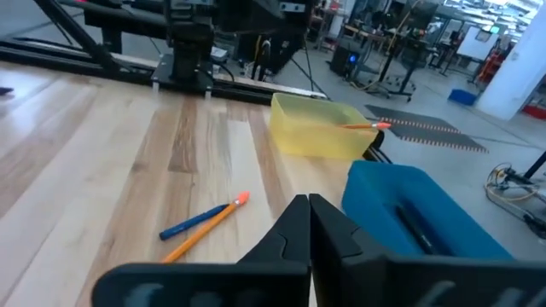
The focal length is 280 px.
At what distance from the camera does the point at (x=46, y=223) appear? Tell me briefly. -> Approximately 0.257 metres.
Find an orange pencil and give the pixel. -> (x=367, y=126)
